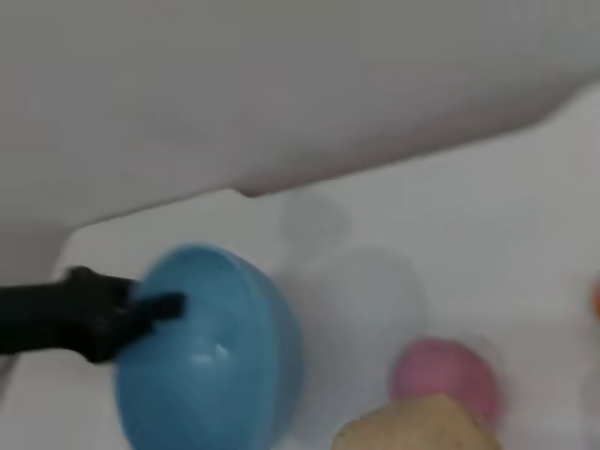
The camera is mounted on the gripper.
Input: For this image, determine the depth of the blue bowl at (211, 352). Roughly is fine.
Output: 43 centimetres
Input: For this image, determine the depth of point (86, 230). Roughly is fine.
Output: 84 centimetres
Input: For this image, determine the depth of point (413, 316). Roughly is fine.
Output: 41 centimetres
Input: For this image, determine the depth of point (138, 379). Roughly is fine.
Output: 42 centimetres
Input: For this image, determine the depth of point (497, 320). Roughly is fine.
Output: 37 centimetres
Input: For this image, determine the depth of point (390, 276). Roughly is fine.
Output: 44 centimetres
